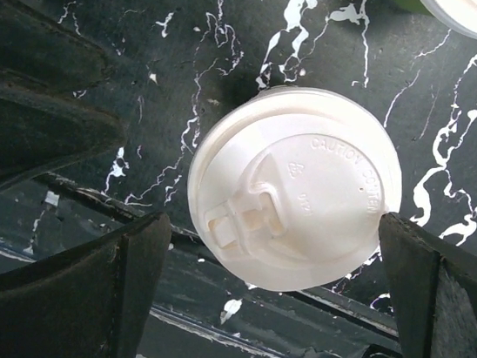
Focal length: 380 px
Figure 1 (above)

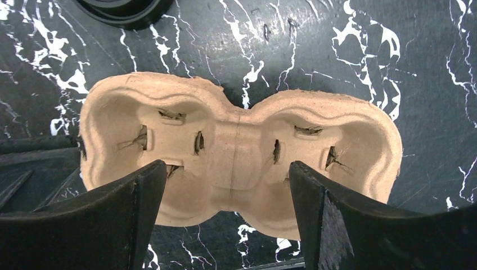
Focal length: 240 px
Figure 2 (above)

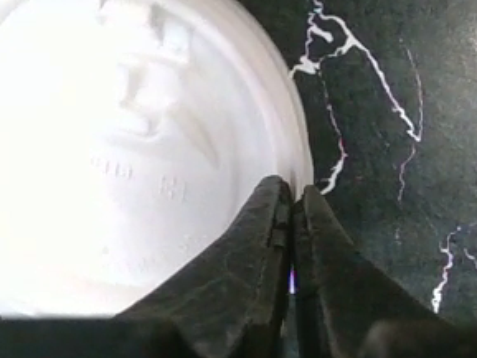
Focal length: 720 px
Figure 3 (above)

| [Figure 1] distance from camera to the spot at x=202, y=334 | 33.6 cm |
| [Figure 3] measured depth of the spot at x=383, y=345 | 3.3 cm |
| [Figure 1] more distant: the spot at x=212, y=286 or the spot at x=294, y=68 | the spot at x=212, y=286 |
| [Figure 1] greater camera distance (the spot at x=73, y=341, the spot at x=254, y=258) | the spot at x=254, y=258 |
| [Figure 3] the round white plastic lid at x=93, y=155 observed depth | 16.9 cm |
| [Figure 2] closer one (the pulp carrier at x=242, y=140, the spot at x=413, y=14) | the pulp carrier at x=242, y=140 |
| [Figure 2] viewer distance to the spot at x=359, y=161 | 17.6 cm |
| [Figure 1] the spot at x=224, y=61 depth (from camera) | 24.9 cm |
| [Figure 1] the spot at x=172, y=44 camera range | 24.9 cm |
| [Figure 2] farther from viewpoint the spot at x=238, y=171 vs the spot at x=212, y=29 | the spot at x=212, y=29 |
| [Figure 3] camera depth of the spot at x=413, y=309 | 8.1 cm |
